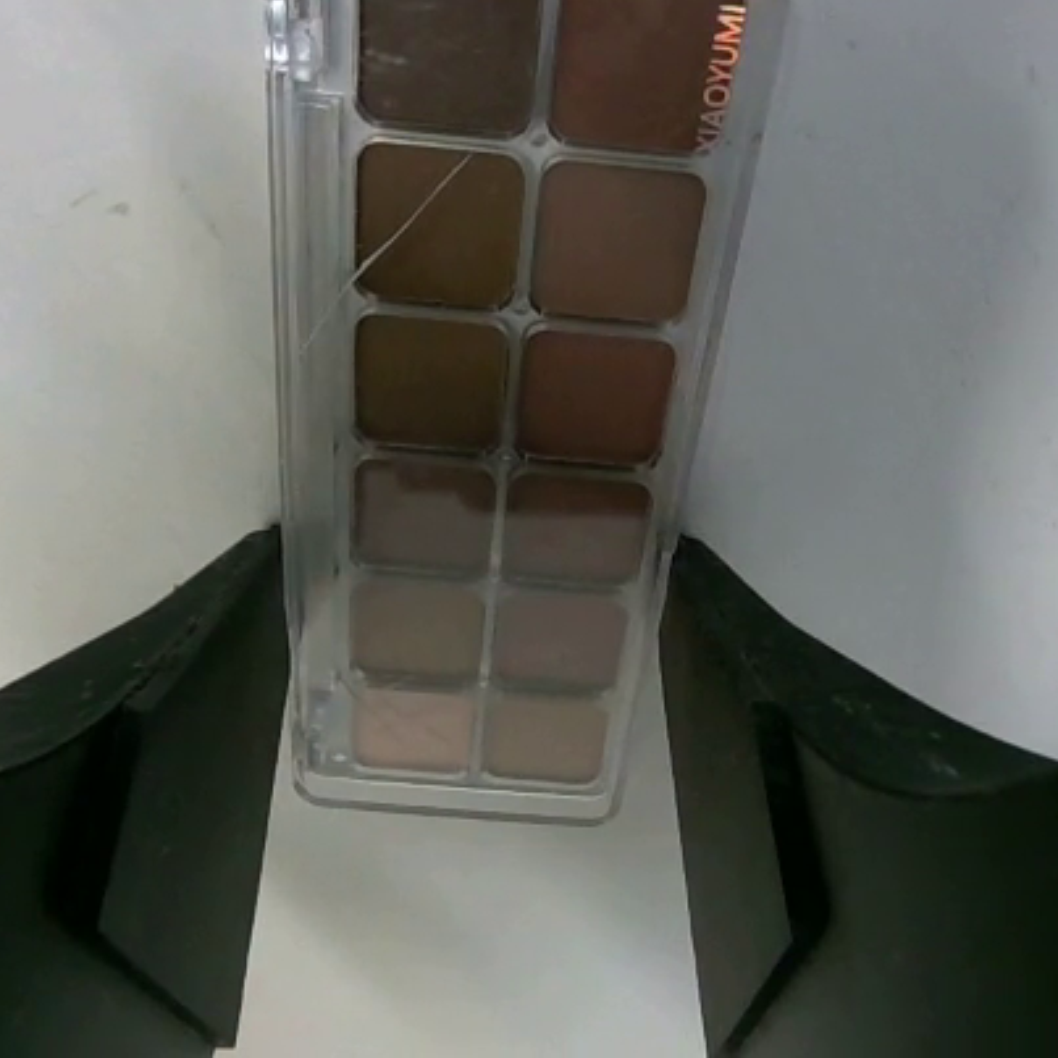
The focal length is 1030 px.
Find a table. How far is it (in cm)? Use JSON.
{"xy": [1046, 324], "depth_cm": 13.0}
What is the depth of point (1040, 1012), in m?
0.047
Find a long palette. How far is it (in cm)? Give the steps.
Position in the image: (494, 363)
Endpoints: (281, 345), (705, 385)
Apparent span = sqrt((705 - 281)^2 + (385 - 345)^2) = 426 px
Actual span ≈ 5.5 cm
Distance from the camera = focal length * actual span / apparent span = 1030 * 5.5 / 426 = 13.3 cm
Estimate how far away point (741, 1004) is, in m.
0.094
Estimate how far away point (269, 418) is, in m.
0.140
